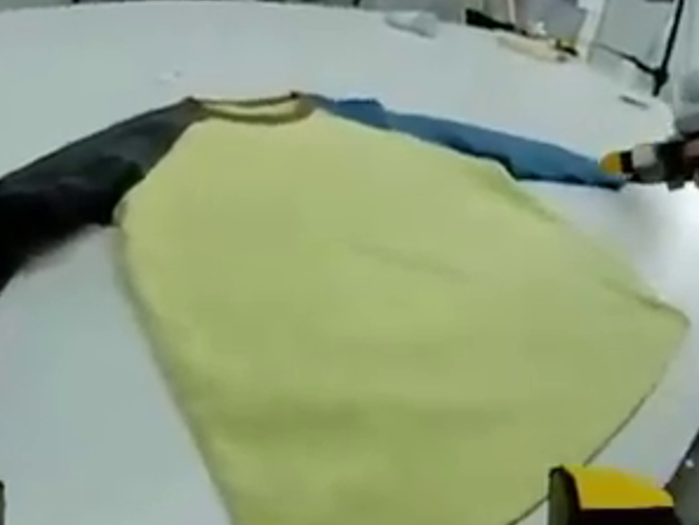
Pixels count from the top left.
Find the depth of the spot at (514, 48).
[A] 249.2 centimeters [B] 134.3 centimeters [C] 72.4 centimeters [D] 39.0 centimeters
[B] 134.3 centimeters
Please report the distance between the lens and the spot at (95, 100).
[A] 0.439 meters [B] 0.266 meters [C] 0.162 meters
[A] 0.439 meters
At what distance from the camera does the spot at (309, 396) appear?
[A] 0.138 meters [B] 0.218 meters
[B] 0.218 meters
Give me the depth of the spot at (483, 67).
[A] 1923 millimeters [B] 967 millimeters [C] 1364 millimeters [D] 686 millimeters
[B] 967 millimeters
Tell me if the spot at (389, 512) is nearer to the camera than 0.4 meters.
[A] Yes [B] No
[A] Yes
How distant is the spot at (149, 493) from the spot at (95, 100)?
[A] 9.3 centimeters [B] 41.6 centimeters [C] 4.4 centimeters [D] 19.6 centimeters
[B] 41.6 centimeters
